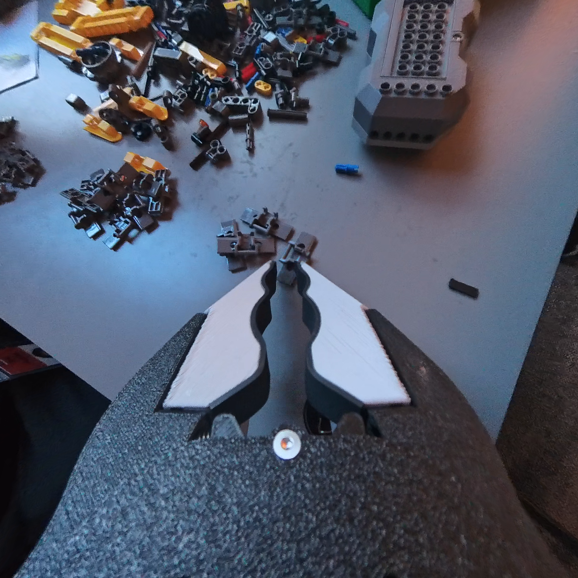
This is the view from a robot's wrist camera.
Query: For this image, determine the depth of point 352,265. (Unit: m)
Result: 0.158
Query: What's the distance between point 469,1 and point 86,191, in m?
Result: 0.290
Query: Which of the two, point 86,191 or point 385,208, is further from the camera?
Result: point 86,191
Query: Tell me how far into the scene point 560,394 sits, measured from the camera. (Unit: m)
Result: 0.677
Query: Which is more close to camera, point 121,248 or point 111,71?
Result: point 121,248
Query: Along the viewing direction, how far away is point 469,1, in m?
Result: 0.145
